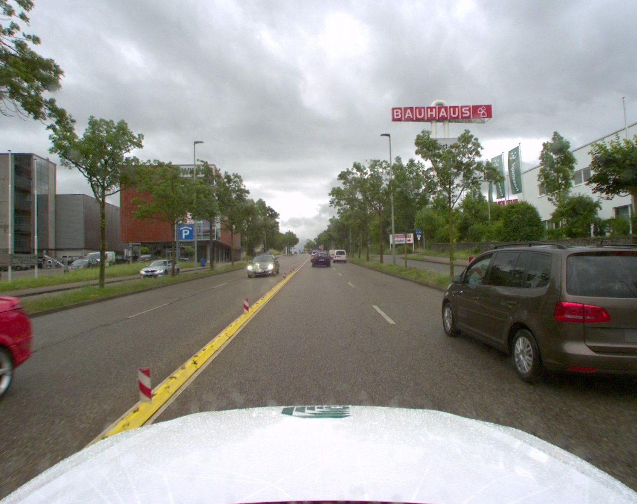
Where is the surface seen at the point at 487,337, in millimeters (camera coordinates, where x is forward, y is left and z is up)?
(5880, -2370, -1181)

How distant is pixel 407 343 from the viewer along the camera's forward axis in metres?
6.91

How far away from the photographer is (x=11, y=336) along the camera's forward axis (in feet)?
15.4

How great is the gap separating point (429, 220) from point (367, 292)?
43.7m

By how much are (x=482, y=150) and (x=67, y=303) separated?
51.9 feet

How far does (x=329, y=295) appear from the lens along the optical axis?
1452cm

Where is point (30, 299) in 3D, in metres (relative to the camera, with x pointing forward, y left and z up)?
(5.19, 3.66, -0.60)

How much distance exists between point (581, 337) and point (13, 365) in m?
6.07

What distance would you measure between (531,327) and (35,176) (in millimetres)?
29547

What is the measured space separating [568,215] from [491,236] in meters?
15.0

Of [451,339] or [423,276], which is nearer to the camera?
[451,339]

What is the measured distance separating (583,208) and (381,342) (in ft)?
74.6

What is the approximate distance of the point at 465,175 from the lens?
18007mm

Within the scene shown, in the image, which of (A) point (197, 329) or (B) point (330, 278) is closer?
(A) point (197, 329)

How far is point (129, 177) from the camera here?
19668 millimetres

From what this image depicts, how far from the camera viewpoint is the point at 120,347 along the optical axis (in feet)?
23.3

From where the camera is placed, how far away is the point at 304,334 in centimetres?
777

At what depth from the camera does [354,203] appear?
4379 centimetres

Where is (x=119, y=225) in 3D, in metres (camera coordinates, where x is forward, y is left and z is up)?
(72.67, 35.25, 4.63)

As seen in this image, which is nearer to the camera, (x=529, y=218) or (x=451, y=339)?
(x=451, y=339)

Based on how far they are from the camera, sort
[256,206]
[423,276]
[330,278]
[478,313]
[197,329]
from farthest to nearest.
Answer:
[256,206] > [330,278] > [423,276] > [197,329] > [478,313]

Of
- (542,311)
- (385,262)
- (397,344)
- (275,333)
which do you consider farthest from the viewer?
(385,262)

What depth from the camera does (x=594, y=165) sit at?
22.7m
